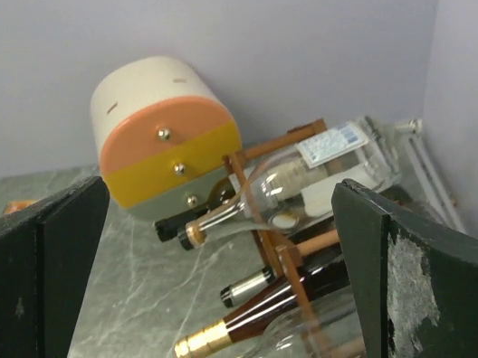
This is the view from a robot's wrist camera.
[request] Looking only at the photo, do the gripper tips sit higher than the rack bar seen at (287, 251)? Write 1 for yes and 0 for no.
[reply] 1
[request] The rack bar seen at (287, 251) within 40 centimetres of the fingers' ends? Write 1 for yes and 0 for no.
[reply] 1
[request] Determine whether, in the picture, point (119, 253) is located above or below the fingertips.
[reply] Below
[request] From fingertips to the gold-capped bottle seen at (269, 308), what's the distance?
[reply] About 32.2 centimetres
